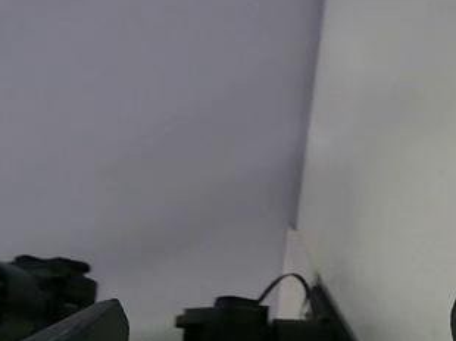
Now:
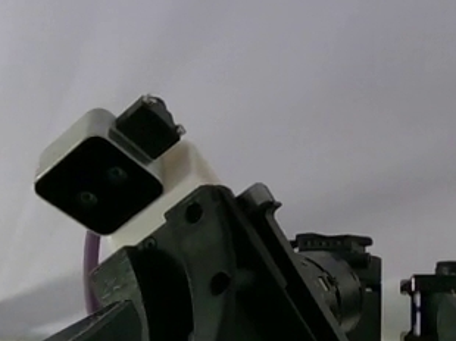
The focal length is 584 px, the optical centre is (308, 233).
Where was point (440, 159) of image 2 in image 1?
[225, 213]
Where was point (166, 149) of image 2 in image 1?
moved
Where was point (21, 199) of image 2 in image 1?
out of view
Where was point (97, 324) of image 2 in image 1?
on the gripper
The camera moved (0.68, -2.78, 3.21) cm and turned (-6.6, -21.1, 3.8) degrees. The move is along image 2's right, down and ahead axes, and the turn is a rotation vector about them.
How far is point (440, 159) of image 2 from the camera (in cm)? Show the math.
In image 1: (225, 213)
Lens distortion: small
With the camera's turn undone = (225, 213) rotated by (6.6, 21.1, -3.8) degrees = (440, 142)
Disparity in y = 142 - 159 = -17 px
Pixels from centre = 142 - 233 = -91 px
Depth = (focal length * move down - pixels from centre * move ahead) / disparity = (584 * (-2.78) - (-91) * 3.21) / (-17) = (-1623.52 - (-292.11)) / (-17) = -1331.41 / (-17) = 78.3 cm
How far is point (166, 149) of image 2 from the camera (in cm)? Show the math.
In image 1: it moved, so can't triangulate
Depth ≈ 25.6 cm
